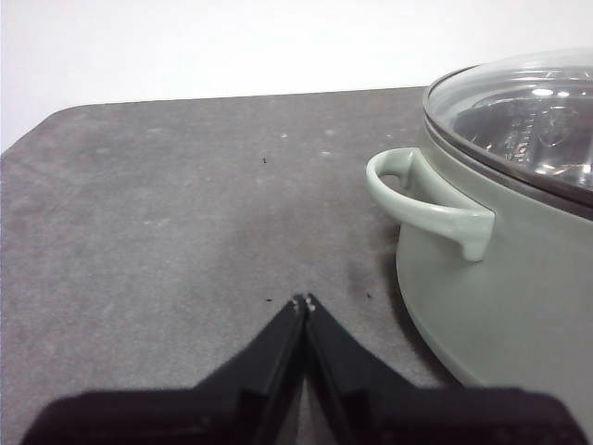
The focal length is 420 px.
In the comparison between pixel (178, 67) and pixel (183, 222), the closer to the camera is pixel (183, 222).
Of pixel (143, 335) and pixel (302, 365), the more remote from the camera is pixel (143, 335).
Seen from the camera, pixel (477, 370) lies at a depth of twenty-one centimetres.
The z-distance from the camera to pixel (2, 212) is forty-three centimetres.
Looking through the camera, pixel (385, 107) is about sixty-eight centimetres away.
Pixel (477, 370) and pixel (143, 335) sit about twenty-one centimetres from each other.
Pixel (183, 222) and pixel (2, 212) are nineteen centimetres apart.
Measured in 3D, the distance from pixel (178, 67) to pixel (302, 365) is seventy-one centimetres.
